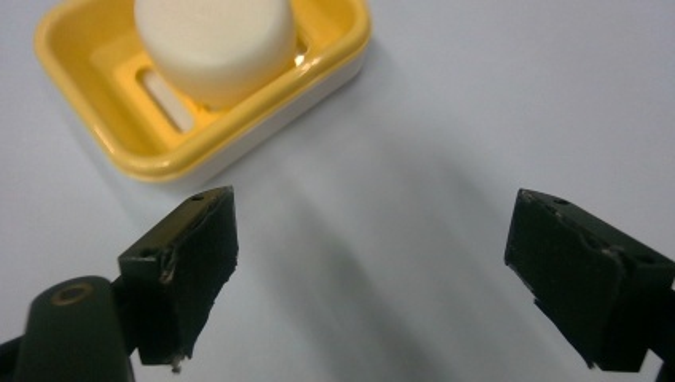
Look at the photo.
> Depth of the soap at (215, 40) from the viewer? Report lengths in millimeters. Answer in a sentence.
The soap at (215, 40) lies at roughly 134 millimeters from the camera.
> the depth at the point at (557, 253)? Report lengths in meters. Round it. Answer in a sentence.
The point at (557, 253) is at a depth of 0.07 meters.
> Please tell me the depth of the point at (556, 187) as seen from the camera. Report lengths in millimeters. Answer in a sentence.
The depth of the point at (556, 187) is 182 millimeters.
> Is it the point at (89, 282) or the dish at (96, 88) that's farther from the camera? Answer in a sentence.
Between the point at (89, 282) and the dish at (96, 88), the object deeper in the scene is the dish at (96, 88).
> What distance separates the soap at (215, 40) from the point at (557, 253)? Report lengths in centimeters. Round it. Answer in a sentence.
The distance of the soap at (215, 40) from the point at (557, 253) is about 13 centimeters.
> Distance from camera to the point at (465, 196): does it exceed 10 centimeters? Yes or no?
yes
